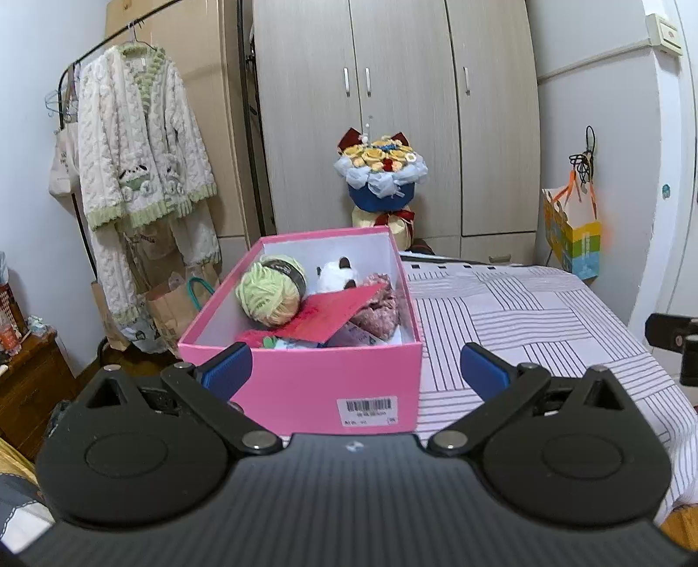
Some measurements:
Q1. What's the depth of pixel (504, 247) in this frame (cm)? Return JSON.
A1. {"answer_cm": 122.8}

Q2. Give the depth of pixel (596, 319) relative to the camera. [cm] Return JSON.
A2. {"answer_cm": 40.6}

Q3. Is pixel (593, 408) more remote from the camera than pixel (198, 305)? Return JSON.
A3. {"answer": false}

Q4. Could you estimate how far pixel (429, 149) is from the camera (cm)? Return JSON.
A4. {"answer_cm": 108.5}

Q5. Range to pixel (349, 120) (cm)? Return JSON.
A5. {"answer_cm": 104.9}

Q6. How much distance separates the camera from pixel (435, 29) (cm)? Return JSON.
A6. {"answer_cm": 89.9}

